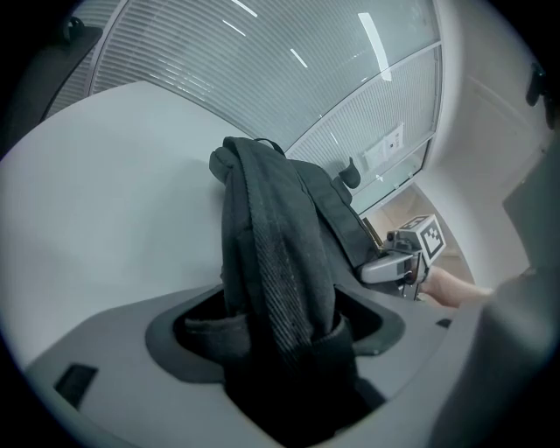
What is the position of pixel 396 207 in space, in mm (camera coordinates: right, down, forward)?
(4814, -673, 4450)

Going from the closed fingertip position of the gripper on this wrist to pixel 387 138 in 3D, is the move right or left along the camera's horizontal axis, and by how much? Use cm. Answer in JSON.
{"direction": "right", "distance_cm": 89.3}

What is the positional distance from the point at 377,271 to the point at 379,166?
4.851 ft

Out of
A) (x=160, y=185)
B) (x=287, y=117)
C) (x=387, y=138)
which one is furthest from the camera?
(x=387, y=138)

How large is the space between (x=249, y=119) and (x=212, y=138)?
0.322 metres

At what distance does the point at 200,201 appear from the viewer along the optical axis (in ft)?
0.652

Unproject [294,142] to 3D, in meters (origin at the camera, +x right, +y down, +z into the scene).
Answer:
(0.079, -0.487, 0.710)

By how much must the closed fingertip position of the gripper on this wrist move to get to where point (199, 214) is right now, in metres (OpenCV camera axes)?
(-0.135, -0.068, 0.075)

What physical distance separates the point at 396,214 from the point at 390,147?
5145mm

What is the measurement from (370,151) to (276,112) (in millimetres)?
890

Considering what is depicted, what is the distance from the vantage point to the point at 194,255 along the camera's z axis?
14.9 centimetres

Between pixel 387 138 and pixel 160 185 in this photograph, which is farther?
pixel 387 138

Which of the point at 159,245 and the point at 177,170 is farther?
the point at 177,170

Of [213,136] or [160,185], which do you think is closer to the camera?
[160,185]

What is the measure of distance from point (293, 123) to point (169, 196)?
0.712m

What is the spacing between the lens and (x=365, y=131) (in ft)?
2.464

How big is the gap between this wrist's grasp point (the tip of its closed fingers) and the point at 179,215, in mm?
172

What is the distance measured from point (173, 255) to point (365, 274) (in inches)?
9.89

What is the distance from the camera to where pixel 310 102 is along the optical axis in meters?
0.527

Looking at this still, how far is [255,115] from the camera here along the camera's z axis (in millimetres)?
514

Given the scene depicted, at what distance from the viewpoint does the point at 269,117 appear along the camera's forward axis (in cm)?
54.7

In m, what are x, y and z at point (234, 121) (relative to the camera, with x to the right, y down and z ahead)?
(-0.216, -0.481, 0.506)

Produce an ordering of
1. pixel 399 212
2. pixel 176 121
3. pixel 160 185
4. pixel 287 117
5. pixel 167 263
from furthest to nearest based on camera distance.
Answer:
pixel 399 212
pixel 287 117
pixel 176 121
pixel 160 185
pixel 167 263

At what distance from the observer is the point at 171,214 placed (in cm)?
15.1

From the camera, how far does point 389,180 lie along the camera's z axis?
1490 millimetres

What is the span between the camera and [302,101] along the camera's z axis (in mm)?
515
